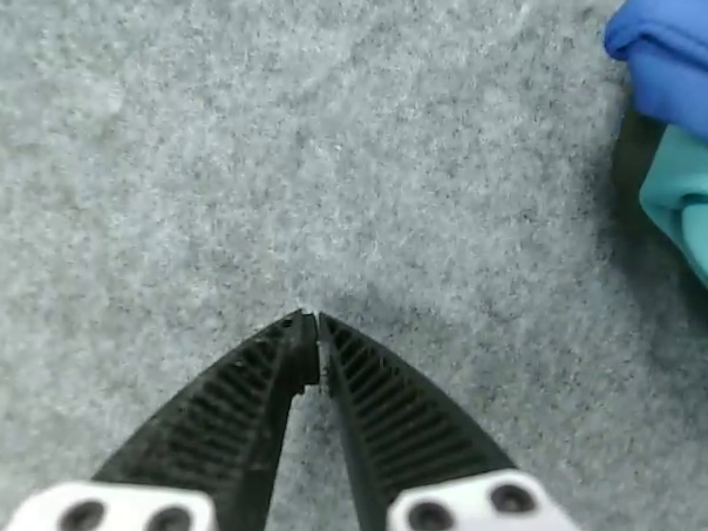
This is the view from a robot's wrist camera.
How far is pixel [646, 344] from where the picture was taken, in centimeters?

15.0 centimeters.

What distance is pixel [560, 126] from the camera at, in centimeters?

15.0 centimeters.

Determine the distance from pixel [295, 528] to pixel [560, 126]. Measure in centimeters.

12.8 centimeters.

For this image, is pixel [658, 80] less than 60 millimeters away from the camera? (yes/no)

No.

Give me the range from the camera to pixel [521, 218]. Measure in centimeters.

14.7 centimeters.

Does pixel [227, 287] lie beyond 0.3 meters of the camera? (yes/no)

No.

